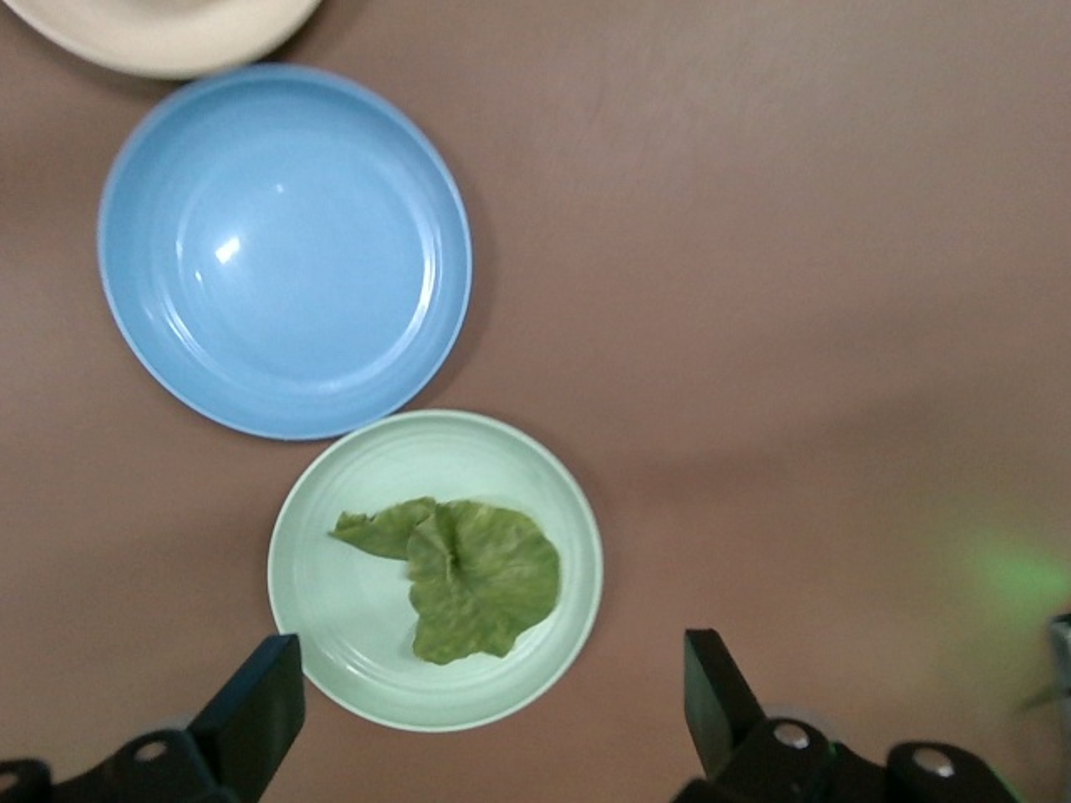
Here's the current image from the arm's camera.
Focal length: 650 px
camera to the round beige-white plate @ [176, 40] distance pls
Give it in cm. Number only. 32.5
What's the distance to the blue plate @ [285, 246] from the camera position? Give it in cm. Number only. 35.0
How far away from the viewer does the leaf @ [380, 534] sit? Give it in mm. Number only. 366
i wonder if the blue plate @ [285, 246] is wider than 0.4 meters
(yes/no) No.
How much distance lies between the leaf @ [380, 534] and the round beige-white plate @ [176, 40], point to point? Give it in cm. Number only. 27.7
